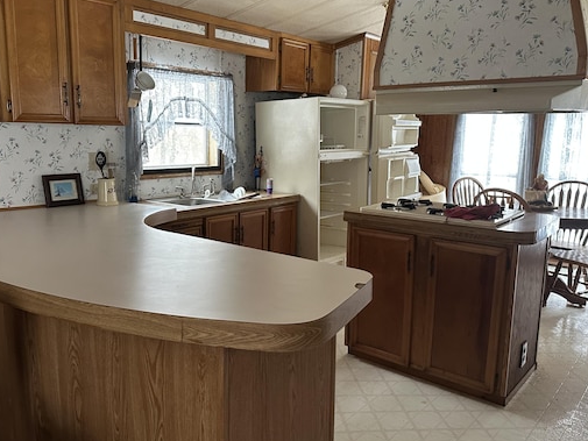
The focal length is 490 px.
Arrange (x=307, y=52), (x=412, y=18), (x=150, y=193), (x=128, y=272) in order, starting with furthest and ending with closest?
(x=307, y=52) → (x=150, y=193) → (x=412, y=18) → (x=128, y=272)

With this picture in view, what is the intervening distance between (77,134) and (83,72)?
55cm

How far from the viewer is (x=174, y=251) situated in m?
1.74

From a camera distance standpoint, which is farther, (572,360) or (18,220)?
(572,360)

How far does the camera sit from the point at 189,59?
12.5 feet

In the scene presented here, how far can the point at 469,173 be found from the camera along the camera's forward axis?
5.87 meters

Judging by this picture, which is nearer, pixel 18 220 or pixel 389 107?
pixel 18 220

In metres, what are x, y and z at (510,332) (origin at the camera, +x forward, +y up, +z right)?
(2.50, -0.55, 1.06)

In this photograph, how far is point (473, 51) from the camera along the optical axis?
2.59 m

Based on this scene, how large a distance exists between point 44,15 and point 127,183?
1265mm

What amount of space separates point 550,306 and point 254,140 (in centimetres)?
290

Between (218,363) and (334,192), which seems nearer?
(218,363)

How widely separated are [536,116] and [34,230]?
16.2 ft

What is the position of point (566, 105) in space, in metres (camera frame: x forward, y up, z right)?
(2.36, 0.54, 1.26)

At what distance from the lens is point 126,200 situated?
11.5 feet

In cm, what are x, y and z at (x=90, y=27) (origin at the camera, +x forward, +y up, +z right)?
(275, 111, -117)

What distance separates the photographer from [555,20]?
236 centimetres

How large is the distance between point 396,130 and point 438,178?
139 centimetres

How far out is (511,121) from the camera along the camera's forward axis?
548cm

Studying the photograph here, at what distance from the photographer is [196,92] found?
391 centimetres

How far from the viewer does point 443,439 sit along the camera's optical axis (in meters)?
2.32

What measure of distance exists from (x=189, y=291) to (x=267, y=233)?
2.69 m

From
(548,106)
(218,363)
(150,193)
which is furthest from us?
(150,193)
